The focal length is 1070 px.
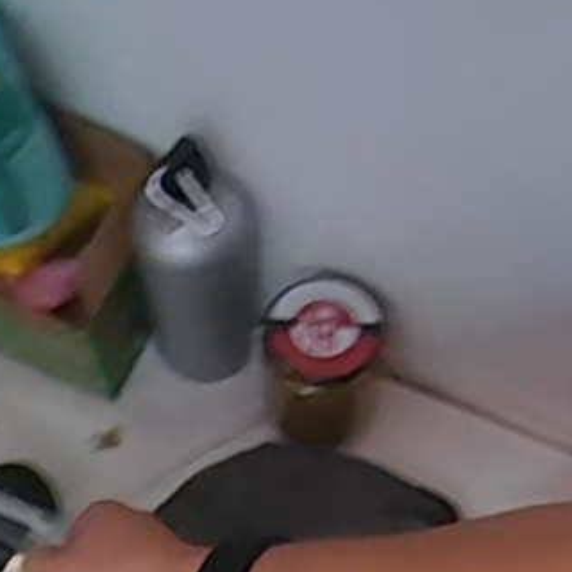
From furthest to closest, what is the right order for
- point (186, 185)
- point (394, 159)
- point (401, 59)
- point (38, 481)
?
point (394, 159) → point (401, 59) → point (38, 481) → point (186, 185)

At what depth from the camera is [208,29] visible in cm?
101.2

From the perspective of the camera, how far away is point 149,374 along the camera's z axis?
767 millimetres

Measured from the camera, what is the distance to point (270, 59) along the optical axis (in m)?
1.00

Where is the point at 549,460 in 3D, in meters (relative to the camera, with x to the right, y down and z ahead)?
(0.183, 0.121, 0.754)

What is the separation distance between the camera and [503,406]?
2.494 ft

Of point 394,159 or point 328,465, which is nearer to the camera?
point 328,465

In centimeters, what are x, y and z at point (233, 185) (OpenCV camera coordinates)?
(-3.3, -6.3, 66.0)

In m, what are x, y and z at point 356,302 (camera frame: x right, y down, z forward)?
(0.044, 0.010, 0.665)

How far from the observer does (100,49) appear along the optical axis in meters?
1.09

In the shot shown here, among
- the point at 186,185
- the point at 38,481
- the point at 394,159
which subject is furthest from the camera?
the point at 394,159

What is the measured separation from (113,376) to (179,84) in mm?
443

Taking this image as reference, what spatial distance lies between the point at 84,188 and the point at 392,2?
1.011 feet

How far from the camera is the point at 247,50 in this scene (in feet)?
3.29

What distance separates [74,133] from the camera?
68.7cm

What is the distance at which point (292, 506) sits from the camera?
0.70 meters

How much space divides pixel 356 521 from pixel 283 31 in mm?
474

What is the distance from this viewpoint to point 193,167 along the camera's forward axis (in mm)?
602

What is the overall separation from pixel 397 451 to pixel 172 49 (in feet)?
1.70

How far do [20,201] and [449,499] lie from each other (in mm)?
336

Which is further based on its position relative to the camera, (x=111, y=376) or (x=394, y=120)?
(x=394, y=120)

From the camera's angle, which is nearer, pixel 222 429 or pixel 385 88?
pixel 222 429

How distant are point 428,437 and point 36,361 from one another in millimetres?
277
